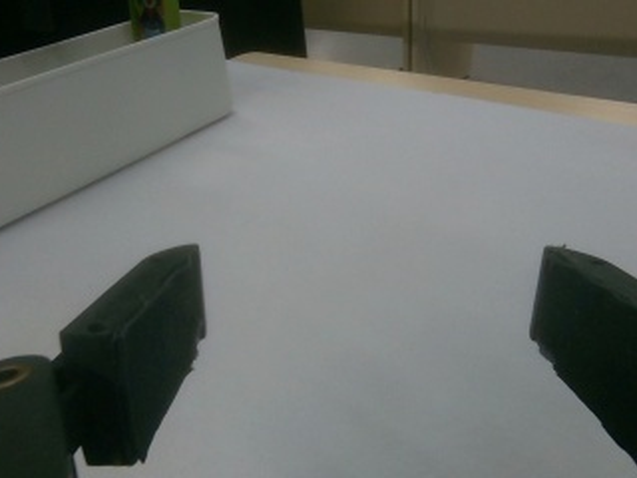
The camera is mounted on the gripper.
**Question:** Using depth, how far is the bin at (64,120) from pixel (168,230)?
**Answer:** 12.8 cm

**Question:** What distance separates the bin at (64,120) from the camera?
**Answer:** 33.8 cm

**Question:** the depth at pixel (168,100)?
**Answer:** 39.2 cm

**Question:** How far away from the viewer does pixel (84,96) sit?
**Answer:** 34.2 cm

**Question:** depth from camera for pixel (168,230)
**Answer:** 30.9 cm

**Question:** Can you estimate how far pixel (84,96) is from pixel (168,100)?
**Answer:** 7.1 cm

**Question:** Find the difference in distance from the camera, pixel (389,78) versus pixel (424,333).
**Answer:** 32.8 cm

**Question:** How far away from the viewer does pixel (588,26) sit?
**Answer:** 139.4 cm

